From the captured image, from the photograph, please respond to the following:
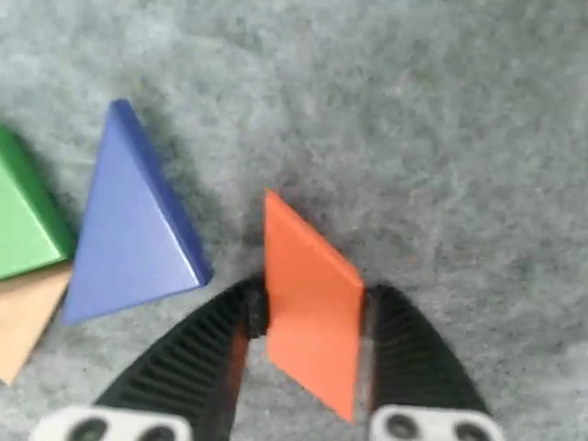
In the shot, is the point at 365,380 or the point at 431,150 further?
the point at 365,380

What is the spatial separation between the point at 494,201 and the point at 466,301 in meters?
0.031

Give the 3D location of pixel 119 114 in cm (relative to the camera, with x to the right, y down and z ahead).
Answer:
(-4.0, -2.3, 9.2)

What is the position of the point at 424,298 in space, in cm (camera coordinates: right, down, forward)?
(3.5, 2.2, 12.0)

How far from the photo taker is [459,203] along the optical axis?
0.109 m

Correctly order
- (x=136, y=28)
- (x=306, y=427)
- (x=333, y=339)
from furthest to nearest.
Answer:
(x=306, y=427) > (x=333, y=339) > (x=136, y=28)

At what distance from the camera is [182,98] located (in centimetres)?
10.0

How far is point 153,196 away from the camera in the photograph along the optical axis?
9.7 cm

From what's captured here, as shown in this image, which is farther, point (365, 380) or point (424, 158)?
point (365, 380)

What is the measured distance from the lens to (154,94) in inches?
3.93

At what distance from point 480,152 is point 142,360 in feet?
0.304

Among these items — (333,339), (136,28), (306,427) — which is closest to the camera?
(136,28)

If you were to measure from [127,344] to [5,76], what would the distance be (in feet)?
0.260

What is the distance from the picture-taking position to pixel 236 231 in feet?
0.371

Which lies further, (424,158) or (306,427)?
(306,427)

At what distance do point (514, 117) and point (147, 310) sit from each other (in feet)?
0.368

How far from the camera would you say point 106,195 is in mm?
98

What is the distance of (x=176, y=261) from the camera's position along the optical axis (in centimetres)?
10.3

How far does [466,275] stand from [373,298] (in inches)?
1.10

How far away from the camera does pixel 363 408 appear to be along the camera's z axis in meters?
0.135

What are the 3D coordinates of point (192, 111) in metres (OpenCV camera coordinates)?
(-0.027, -0.027, 0.101)

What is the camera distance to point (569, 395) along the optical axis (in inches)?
5.23
